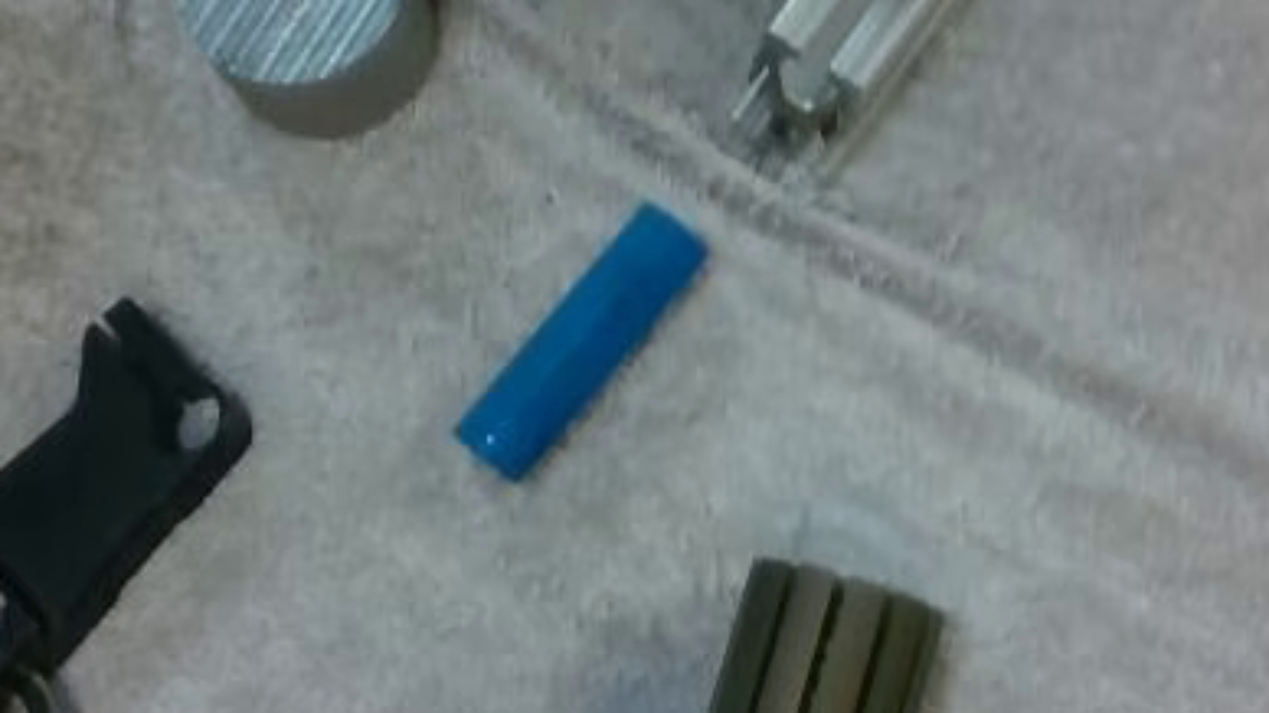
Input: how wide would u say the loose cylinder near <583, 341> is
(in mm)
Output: 19 millimetres.
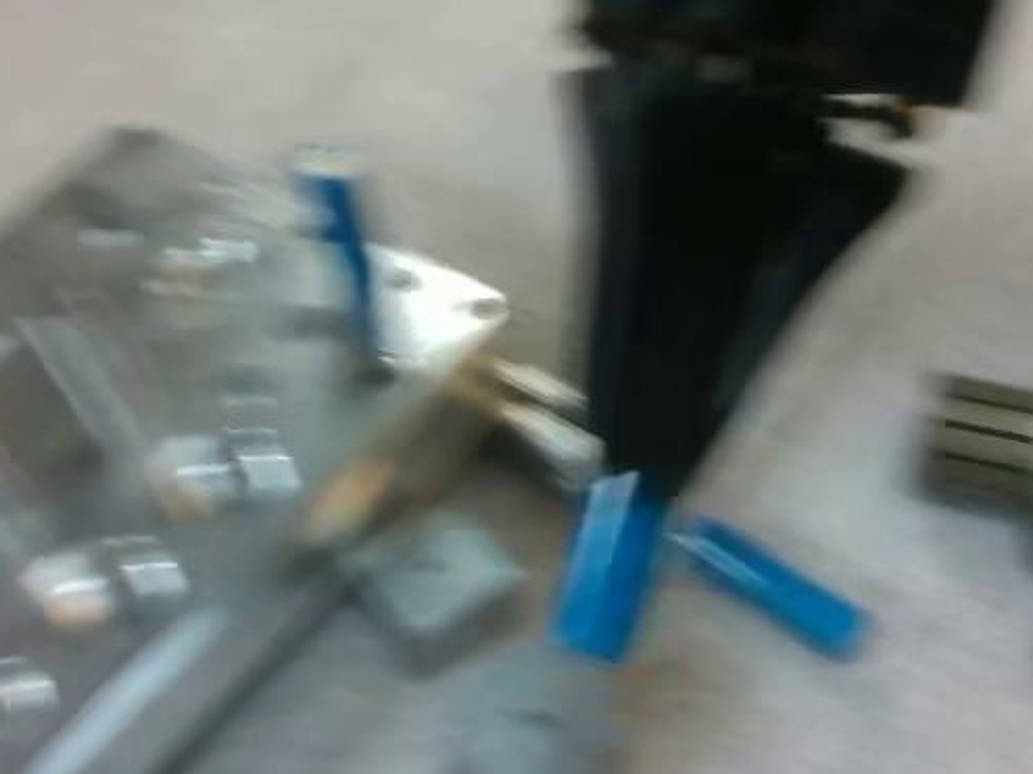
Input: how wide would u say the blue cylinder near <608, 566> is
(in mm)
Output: 16 millimetres.
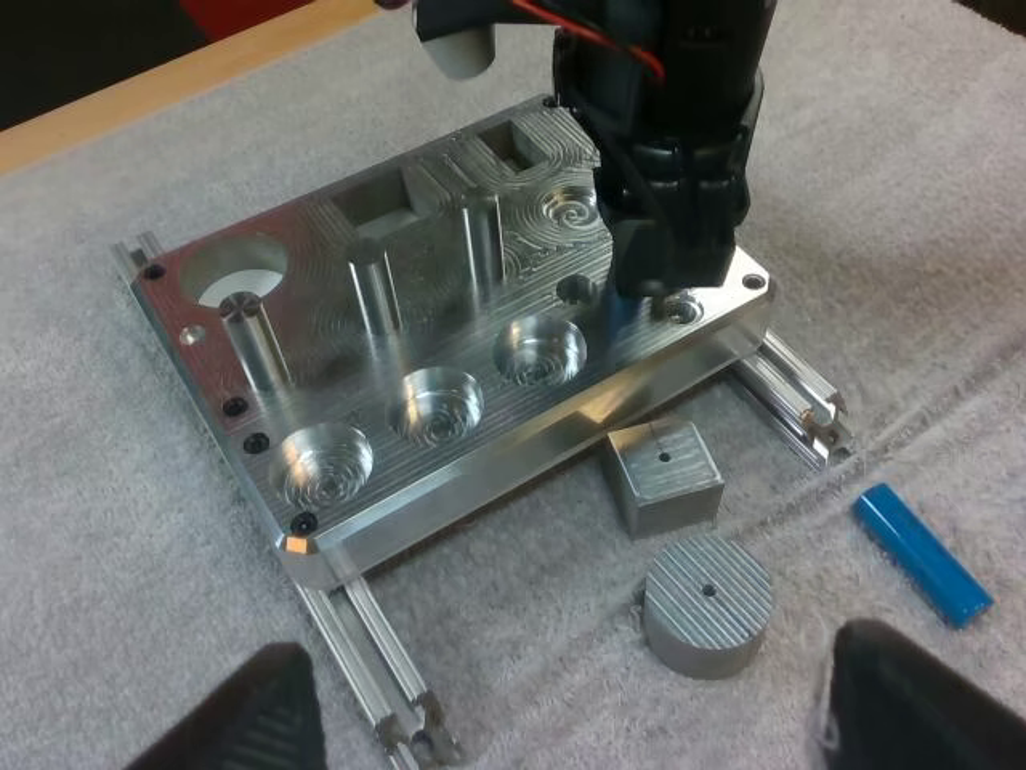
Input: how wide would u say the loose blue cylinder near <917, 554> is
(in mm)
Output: 18 millimetres.
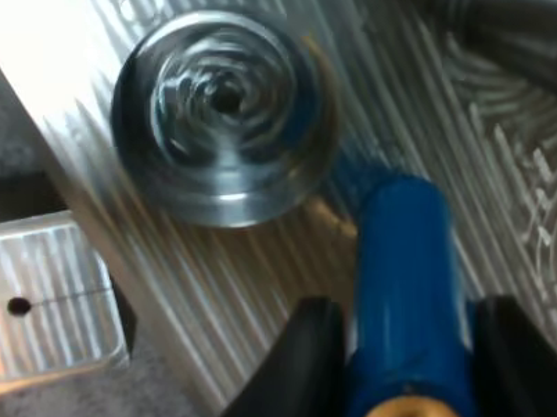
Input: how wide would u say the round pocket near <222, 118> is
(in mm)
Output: 40 millimetres.
